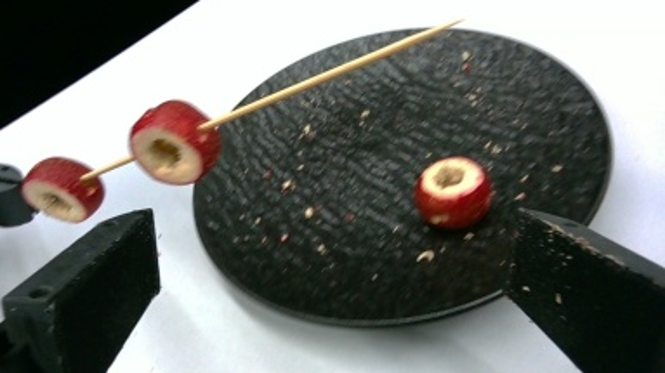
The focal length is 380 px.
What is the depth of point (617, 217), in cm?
15.7
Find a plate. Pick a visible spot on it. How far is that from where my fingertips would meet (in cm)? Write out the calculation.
Where the fingertips would meet: pixel (325, 218), depth ~ 11.2 cm
Plate: pixel (332, 210), depth ~ 19.5 cm
Ahead = object depth - fingertip depth = 19.5 - 11.2 = 8.3 cm
Right of the fingertips ~ 1.0 cm
Down from the fingertips ~ 0.2 cm
Total distance = sqrt(ahead**2 + right**2 + down**2) = sqrt(8.3**2 + 1.0**2 + 0.2**2) = 8.4 cm
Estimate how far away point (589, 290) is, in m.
0.069
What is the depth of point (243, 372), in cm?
16.6
